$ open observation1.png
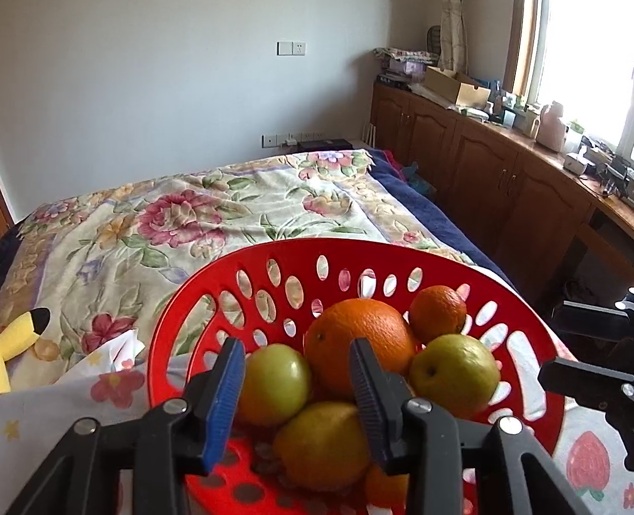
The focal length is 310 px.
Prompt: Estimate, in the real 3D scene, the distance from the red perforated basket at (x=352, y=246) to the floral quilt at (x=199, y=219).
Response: roughly 722 mm

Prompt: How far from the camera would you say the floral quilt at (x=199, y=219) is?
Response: roughly 865 mm

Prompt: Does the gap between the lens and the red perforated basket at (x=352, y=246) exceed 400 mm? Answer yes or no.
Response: no

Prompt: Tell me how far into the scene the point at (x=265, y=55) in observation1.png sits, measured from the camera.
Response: roughly 1491 mm

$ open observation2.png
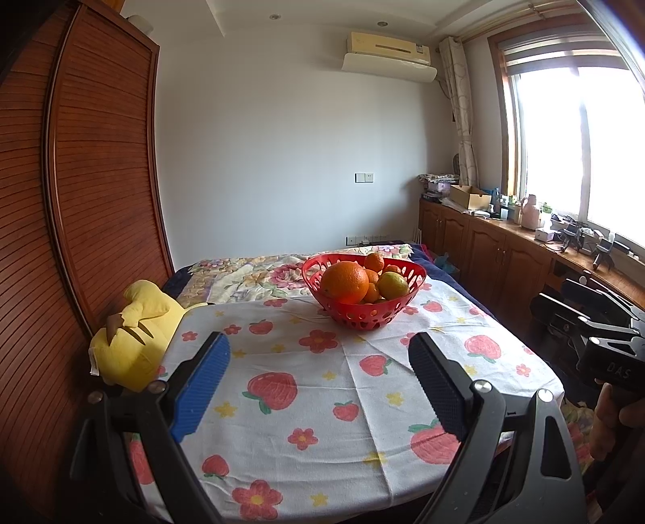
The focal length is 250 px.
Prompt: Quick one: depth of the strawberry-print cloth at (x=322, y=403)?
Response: roughly 305 mm

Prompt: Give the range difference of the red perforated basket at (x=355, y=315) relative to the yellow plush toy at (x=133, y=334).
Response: roughly -95 mm

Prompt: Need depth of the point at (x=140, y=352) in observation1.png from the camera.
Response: roughly 492 mm

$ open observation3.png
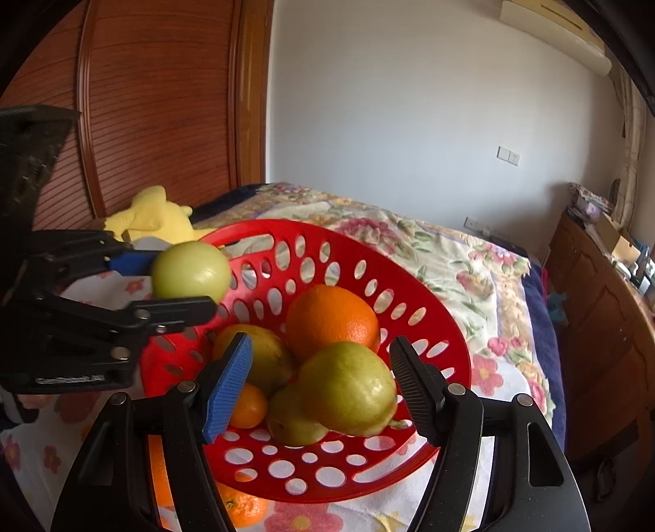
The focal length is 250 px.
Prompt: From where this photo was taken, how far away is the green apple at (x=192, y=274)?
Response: roughly 128 mm

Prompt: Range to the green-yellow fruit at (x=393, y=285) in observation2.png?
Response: roughly 445 mm

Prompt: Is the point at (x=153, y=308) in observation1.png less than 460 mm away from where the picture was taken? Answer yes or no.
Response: no

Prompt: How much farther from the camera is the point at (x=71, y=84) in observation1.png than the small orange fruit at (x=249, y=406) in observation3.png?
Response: 946 mm

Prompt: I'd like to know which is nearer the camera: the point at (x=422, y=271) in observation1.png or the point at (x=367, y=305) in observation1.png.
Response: the point at (x=367, y=305) in observation1.png

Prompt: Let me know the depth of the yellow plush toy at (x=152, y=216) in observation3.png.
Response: roughly 549 mm

